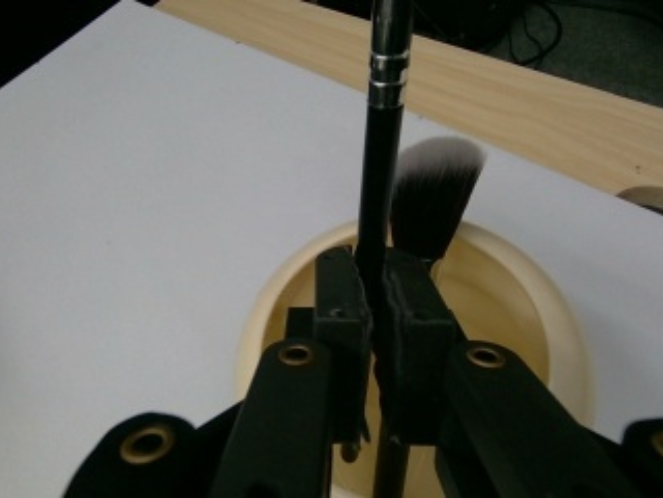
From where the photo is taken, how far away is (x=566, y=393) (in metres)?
0.113

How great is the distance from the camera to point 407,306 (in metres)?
0.080

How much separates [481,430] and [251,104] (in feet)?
1.106

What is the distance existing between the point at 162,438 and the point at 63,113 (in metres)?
0.446

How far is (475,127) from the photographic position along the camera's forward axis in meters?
0.323

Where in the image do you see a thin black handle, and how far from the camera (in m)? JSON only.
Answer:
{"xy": [382, 156], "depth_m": 0.084}

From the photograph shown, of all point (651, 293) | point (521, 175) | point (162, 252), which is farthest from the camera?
point (162, 252)

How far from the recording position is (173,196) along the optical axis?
1.050 ft

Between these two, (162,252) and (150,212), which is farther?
(150,212)

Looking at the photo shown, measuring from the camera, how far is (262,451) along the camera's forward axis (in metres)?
0.052

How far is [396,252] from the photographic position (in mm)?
111

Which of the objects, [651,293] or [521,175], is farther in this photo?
[521,175]

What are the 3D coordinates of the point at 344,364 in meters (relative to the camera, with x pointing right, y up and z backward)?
(0.002, -0.020, -0.078)

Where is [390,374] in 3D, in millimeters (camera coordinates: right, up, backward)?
(11, -22, -81)

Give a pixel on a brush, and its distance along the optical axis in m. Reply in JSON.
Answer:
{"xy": [434, 198], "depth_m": 0.124}

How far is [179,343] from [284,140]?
0.521ft

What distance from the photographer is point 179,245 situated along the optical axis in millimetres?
293

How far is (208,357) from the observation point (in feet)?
0.805

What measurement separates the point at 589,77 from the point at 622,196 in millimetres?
1211
